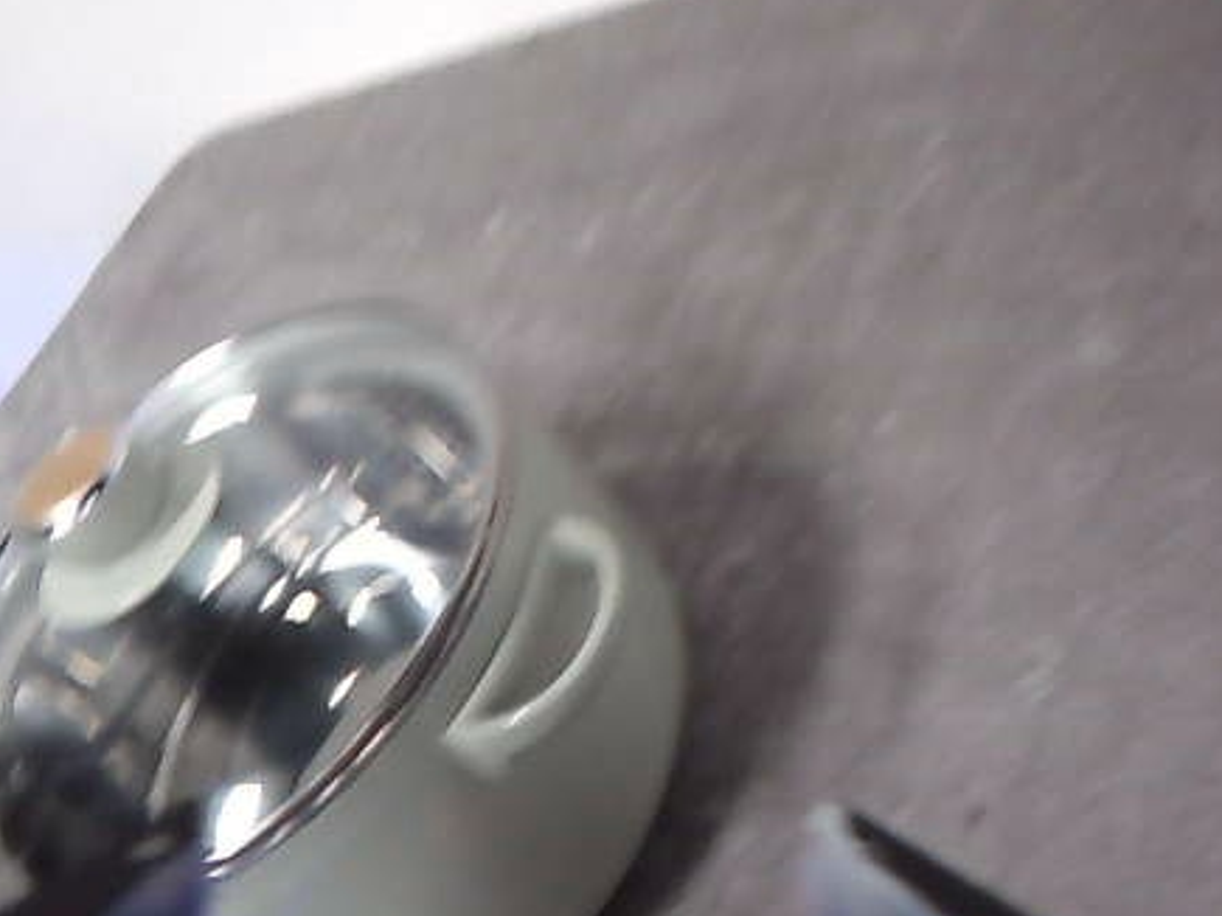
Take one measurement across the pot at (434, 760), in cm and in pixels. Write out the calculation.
Actual size ≈ 21.2 cm
Edge pixels: (24, 487), (601, 907)
Size in the image = √((601 - 24)² + (907 - 487)²) = 714 px
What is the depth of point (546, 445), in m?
0.373
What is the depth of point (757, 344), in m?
0.539
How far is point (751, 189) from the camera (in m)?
0.604
